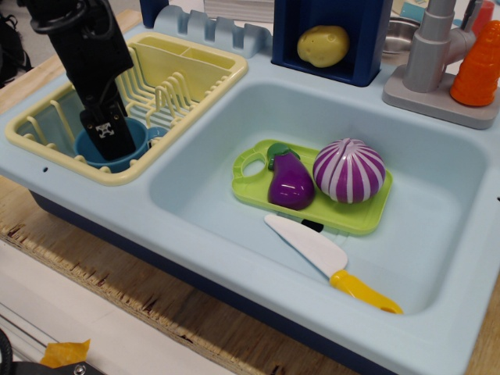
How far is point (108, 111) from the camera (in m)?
0.342
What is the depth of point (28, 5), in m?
0.312
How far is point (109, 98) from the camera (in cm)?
41.0
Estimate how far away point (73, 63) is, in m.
0.339
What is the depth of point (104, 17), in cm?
32.6
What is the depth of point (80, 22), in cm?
32.2
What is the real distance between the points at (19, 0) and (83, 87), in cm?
6.8
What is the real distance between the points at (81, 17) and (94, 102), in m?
0.058
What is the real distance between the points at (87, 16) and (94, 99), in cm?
5.6
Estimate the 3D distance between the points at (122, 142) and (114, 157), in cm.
1.5
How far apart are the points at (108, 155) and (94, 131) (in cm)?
2.9
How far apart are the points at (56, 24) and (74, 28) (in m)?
0.013
